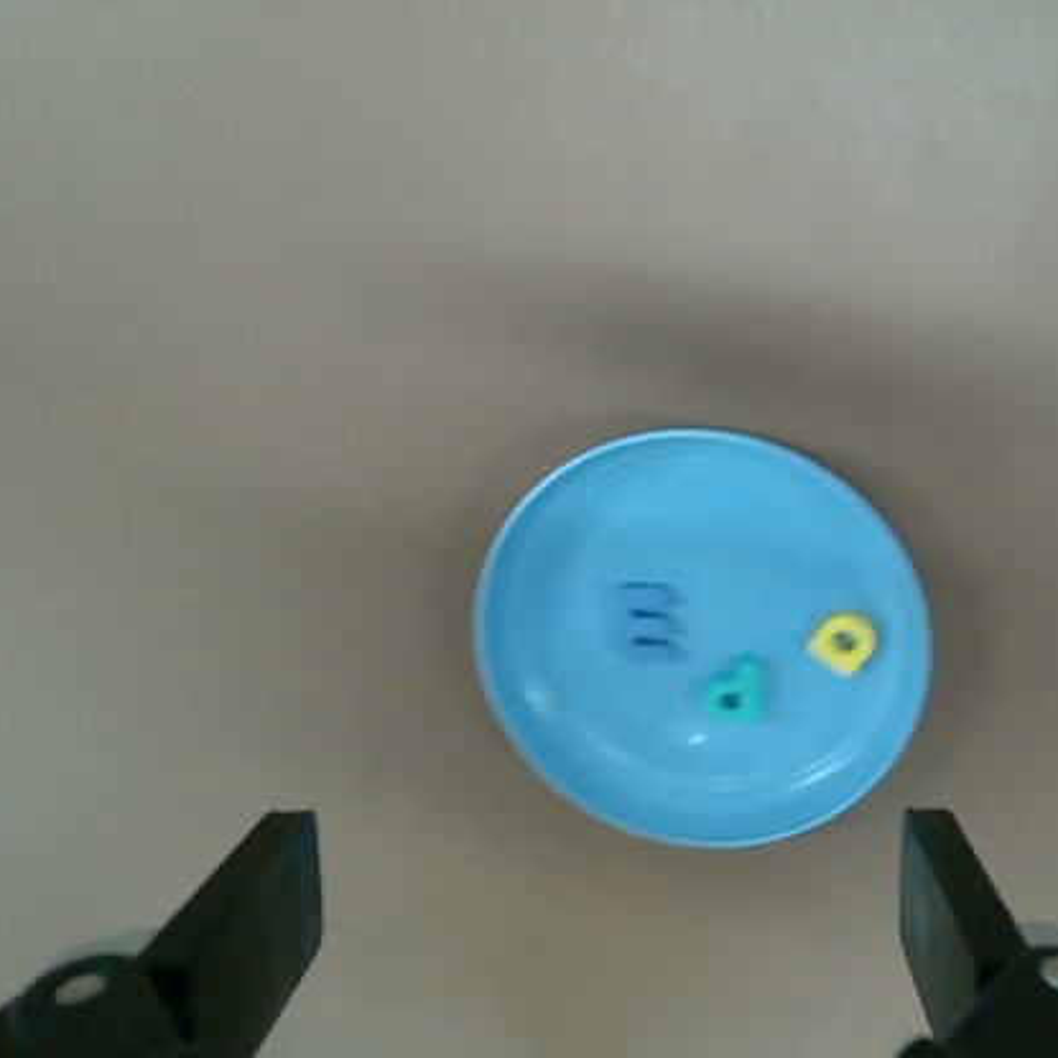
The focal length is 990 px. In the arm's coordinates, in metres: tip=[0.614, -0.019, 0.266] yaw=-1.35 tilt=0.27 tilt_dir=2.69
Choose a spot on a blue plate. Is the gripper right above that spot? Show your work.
Blue plate: pixel (669, 513)
Spot straight below the gripper: (757, 415)
Offset right in the picture: about -0.038 m
Offset up in the picture: about -0.044 m
Picture right, in the arm's axes = (cos(yaw), sin(yaw)) = (cos(-1.35), sin(-1.35)) = (0.219, -0.976)
Picture up, in the arm's axes = (-sin(yaw), cos(yaw)) = (0.976, 0.219)
Move = offset right * picture right + offset up * picture up = -0.038 * (0.219, -0.976) + (-0.044) * (0.976, 0.219) = (-0.051, 0.027) m
Target = tip + move = (0.614, -0.019) + (-0.051, 0.027) = (0.563, 0.008) m
Distance to move = sqrt((-0.051)^2 + 0.027^2) = 0.058 m
Lined up (within 0.02 m)? 0.058 >= 0.02, so no
